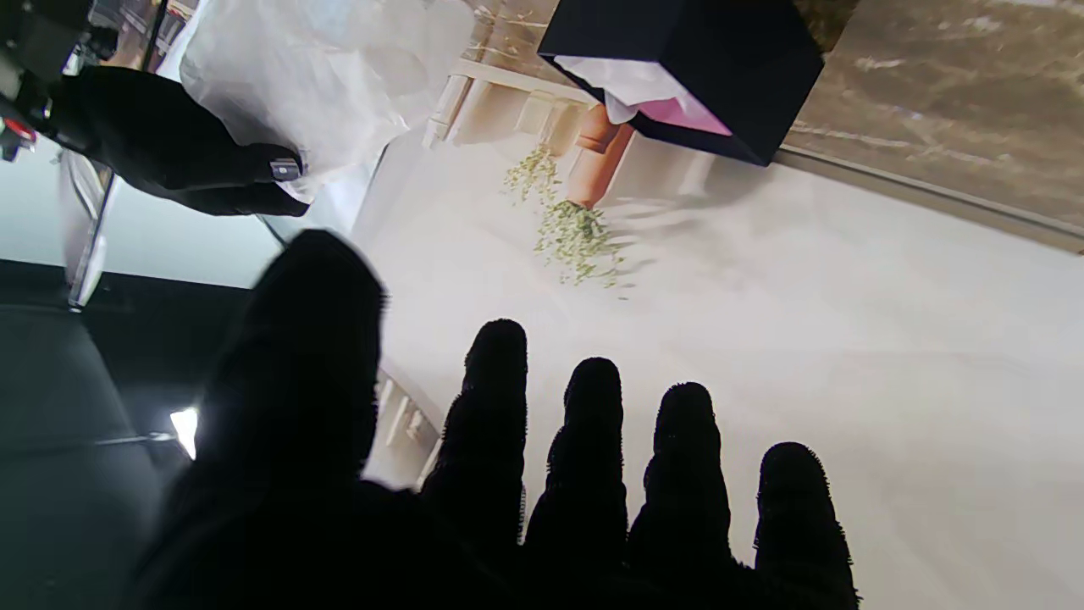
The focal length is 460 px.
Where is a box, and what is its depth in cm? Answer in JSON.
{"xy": [686, 77], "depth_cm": 24.4}
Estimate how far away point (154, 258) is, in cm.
275.8
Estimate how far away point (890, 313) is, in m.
0.49
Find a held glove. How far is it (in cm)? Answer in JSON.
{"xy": [330, 77], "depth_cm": 26.4}
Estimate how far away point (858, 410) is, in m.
0.50
